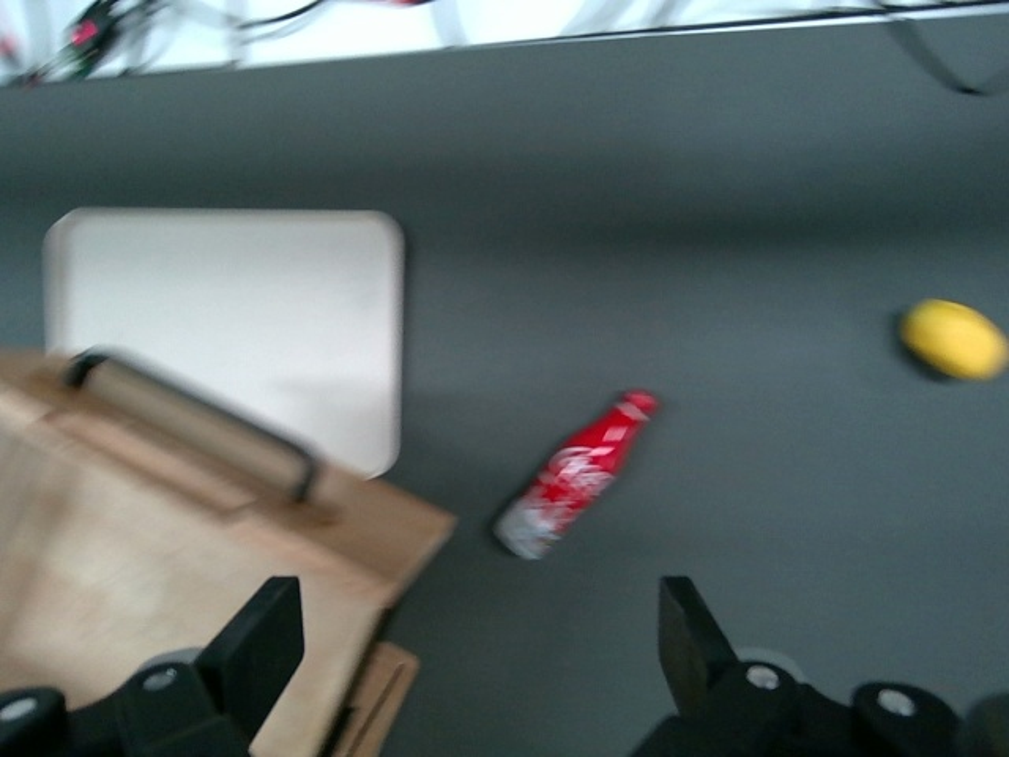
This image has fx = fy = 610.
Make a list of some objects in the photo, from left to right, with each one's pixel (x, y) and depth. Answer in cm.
1. white tray: [292, 320], 62.4 cm
2. red bottle: [587, 462], 56.1 cm
3. yellow lemon: [956, 339], 51.6 cm

